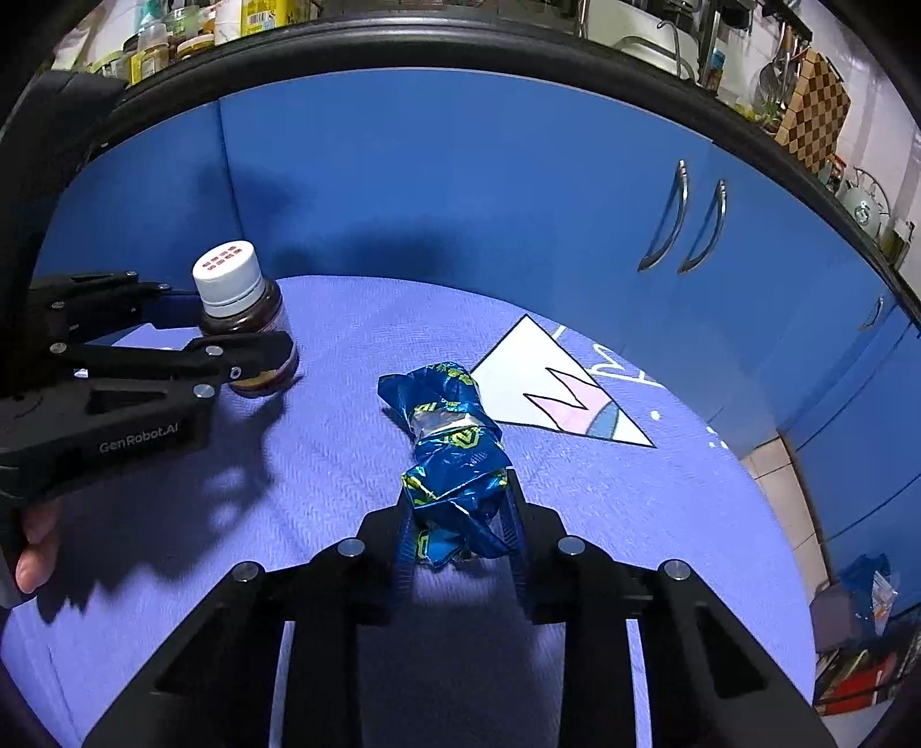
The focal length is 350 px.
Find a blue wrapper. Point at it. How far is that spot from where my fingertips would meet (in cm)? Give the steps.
Where the fingertips would meet: at (463, 487), depth ≈ 12.9 cm
Blue wrapper: at (455, 481), depth ≈ 9.7 cm
Ahead = object depth - fingertip depth = 9.7 - 12.9 = -3.2 cm
Right of the fingertips ≈ -0.2 cm
Down from the fingertips ≈ -1.1 cm
Straight-line distance = √(ahead² + right² + down²) = √((-3.2)² + (-0.2)² + (-1.1)²) = 3.4 cm
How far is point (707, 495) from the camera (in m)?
0.150
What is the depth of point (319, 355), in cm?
18.1
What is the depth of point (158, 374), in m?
0.083
